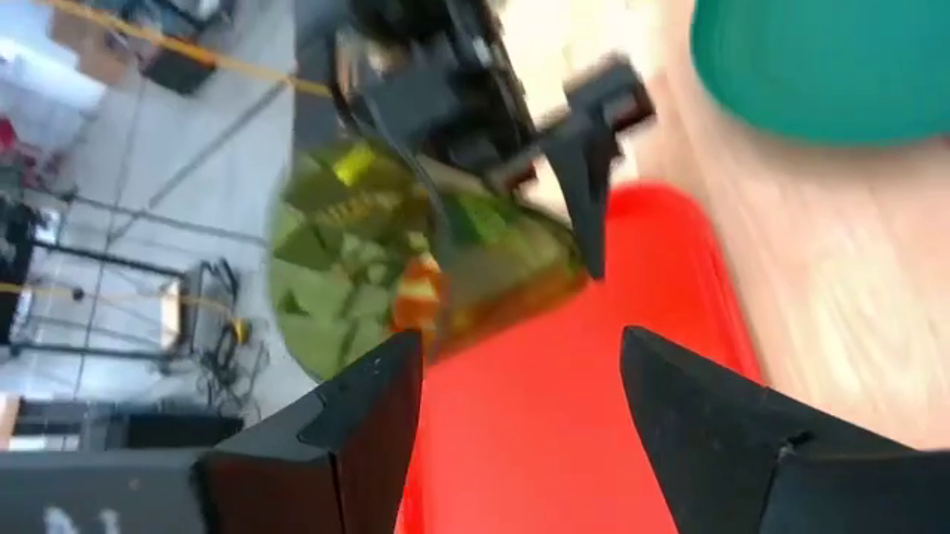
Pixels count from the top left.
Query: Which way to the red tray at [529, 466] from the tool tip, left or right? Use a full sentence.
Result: The side of the gripper that the red tray at [529, 466] is on is the right.
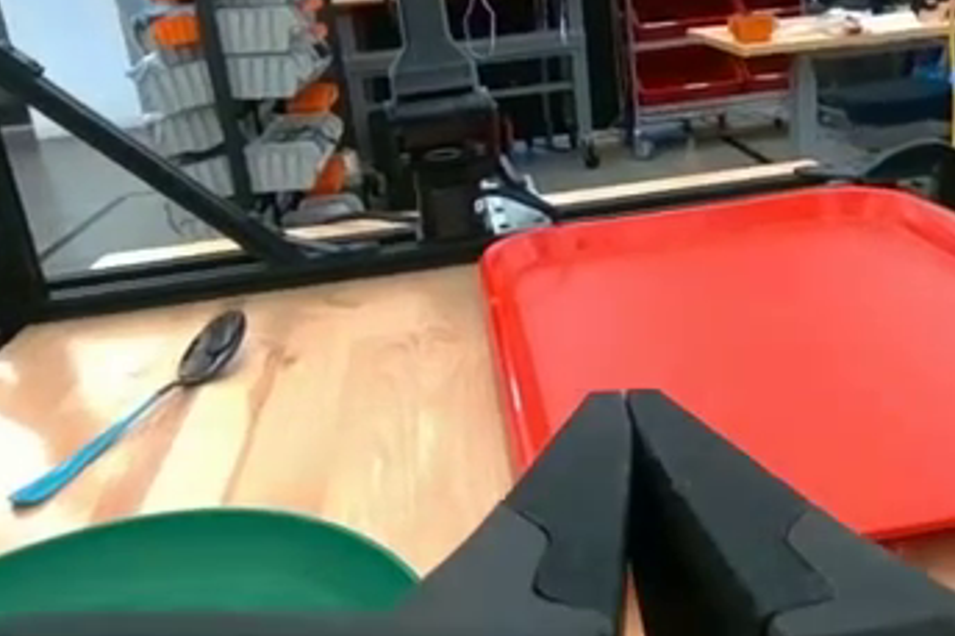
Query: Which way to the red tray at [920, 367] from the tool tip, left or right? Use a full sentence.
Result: The side of the gripper that the red tray at [920, 367] is on is the right.
